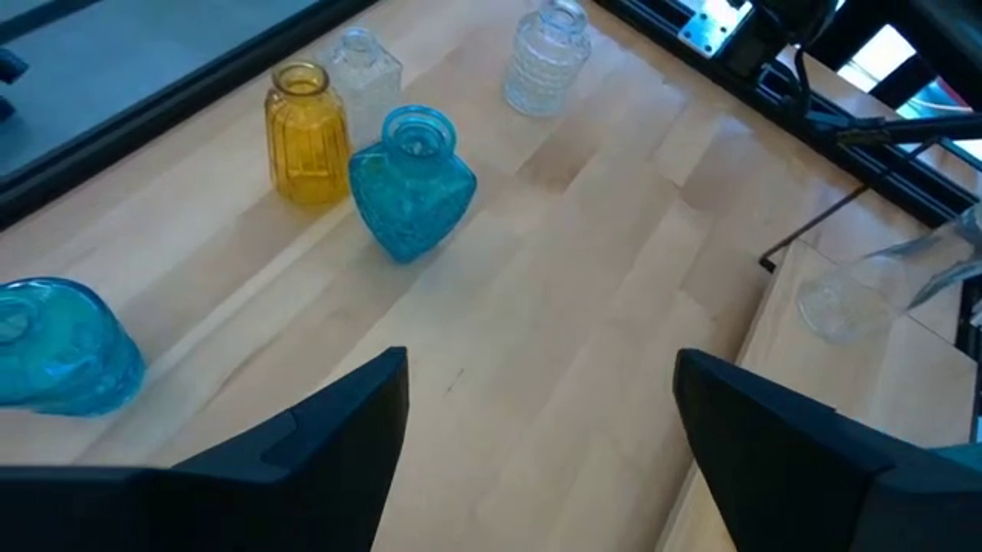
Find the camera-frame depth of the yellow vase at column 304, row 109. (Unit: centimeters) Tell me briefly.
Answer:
Maybe 33.9 cm.
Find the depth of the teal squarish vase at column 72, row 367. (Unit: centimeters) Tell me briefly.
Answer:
Maybe 25.3 cm.
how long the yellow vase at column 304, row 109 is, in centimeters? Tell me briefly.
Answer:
It's about 11.0 cm long.
